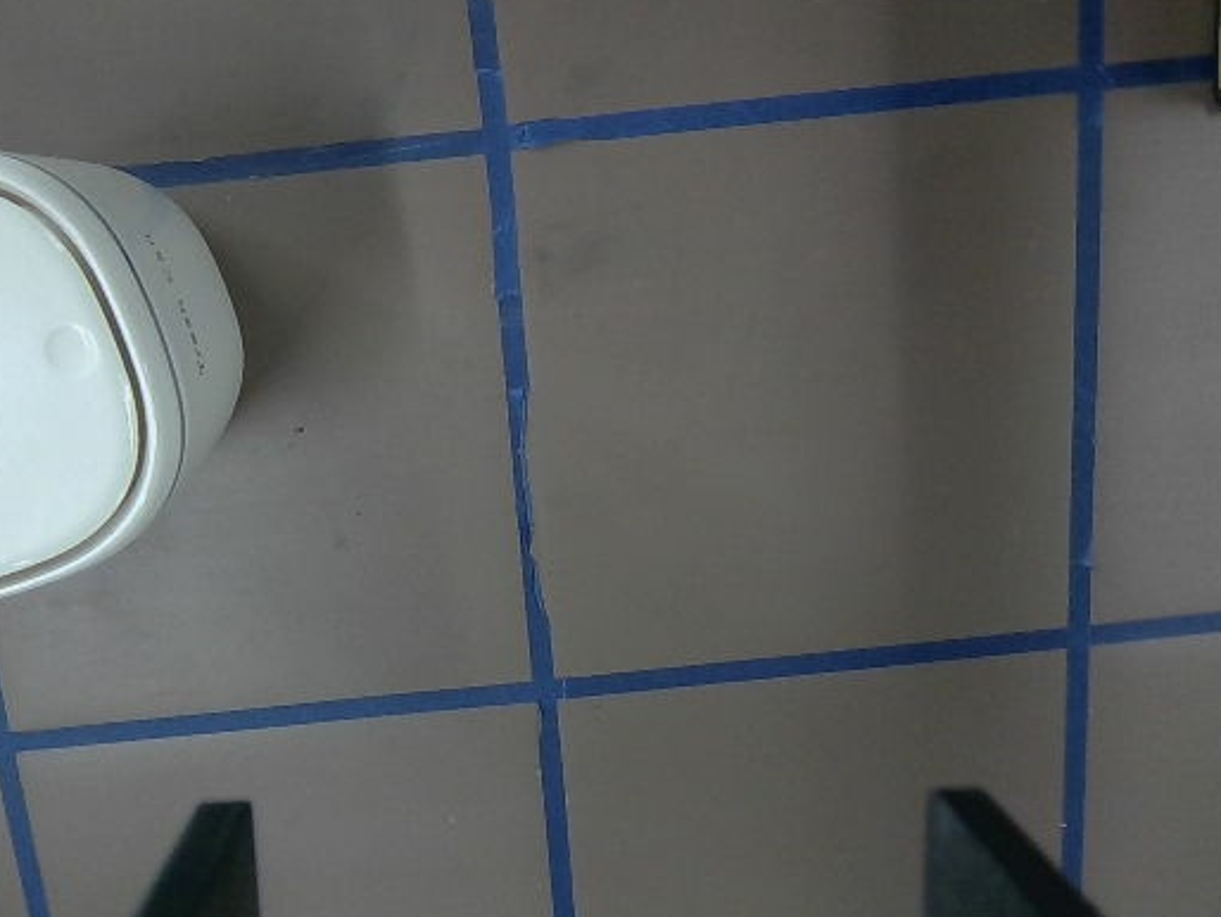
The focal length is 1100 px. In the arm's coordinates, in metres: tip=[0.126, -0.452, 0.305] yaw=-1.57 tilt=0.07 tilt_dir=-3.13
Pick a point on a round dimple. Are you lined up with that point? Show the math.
Round dimple: at (72, 355)
Going straight down, the gripper lands at: (531, 440)
Offset right in the image ~ -0.134 m
Offset up in the image ~ 0.053 m
Image right, in the arm's axes = (cos(yaw), sin(yaw)) = (cos(-1.57), sin(-1.57)) = (0.001, -1.000)
Image up, in the arm's axes = (-sin(yaw), cos(yaw)) = (1.000, 0.001)
Move = offset right * image right + offset up * image up = -0.134 * (0.001, -1.000) + 0.053 * (1.000, 0.001) = (0.053, 0.134) m
Goal = tip + move = (0.126, -0.452) + (0.053, 0.134) = (0.179, -0.318) m
Distance to move = sqrt(0.053**2 + 0.134**2) = 0.144 m
Lined up (within 0.02 m)? 0.144 >= 0.02, so no
